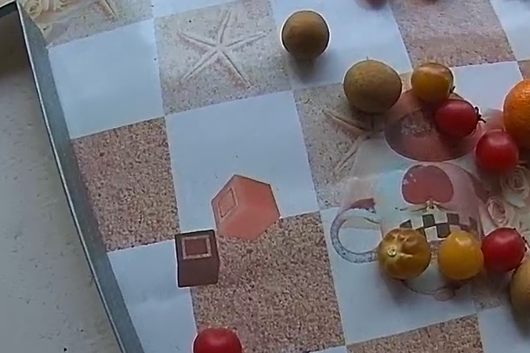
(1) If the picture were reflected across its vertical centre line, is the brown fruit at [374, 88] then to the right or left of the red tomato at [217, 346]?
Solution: left
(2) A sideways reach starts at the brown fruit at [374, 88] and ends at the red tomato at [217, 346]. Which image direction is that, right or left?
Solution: left
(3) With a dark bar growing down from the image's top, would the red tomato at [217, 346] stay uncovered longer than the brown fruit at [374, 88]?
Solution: yes
